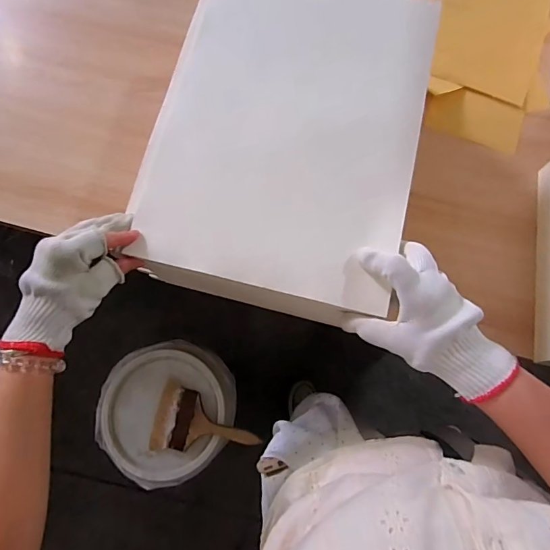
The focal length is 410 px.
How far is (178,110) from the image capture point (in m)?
0.434

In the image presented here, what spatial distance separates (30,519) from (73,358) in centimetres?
110.1

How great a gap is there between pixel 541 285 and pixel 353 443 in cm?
31.0

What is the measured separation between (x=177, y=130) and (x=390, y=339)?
1.001ft

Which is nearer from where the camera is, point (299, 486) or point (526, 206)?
point (299, 486)

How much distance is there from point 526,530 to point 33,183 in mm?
646

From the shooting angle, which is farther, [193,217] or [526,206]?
[526,206]

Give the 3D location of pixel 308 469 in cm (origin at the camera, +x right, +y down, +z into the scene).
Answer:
(3.4, 20.1, 44.4)

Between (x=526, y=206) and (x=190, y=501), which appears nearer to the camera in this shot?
(x=526, y=206)

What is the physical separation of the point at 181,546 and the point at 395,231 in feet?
4.111

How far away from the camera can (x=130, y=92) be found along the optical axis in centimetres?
61.6

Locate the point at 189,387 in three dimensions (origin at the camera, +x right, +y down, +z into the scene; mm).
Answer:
(-173, 225, 843)

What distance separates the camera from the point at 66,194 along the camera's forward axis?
56.9 centimetres

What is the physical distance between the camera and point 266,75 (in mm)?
445

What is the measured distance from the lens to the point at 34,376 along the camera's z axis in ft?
1.145

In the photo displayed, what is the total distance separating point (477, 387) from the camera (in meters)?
0.357

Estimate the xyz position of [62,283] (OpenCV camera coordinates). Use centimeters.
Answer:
(-18.7, 0.7, 35.6)

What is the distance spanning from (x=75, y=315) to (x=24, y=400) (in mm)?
79

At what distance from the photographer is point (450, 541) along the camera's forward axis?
0.768ft

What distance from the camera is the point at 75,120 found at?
596 millimetres

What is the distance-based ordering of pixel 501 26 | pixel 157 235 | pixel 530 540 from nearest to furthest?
pixel 530 540 → pixel 157 235 → pixel 501 26

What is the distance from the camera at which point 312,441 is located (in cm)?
51.4

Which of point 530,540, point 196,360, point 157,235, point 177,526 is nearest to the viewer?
point 530,540
